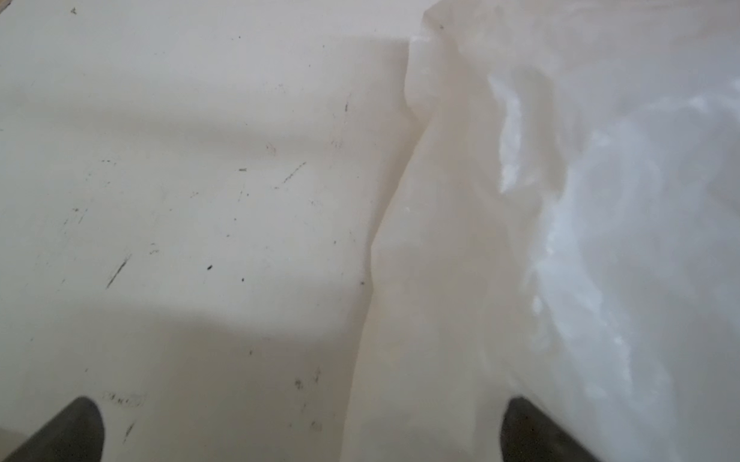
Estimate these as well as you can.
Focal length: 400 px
the spot at (3, 255) depth value: 14.2 cm.
distance from camera to the spot at (185, 134): 17.8 cm.
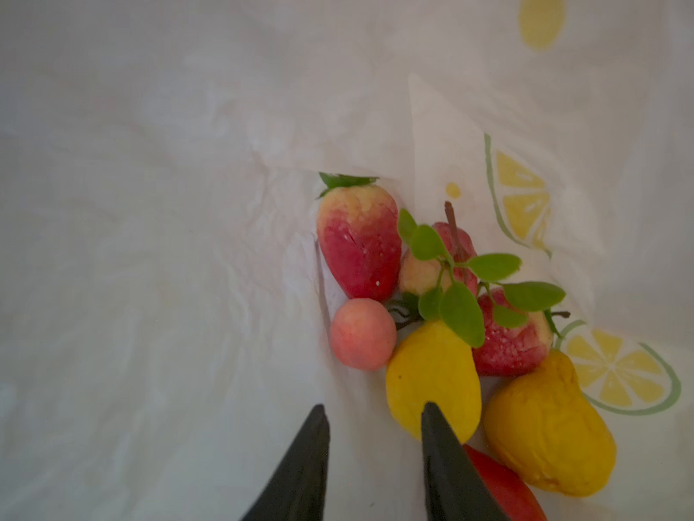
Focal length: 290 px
the spot at (435, 342) depth value: 14.8 cm.
distance from camera to the spot at (508, 337): 16.6 cm.
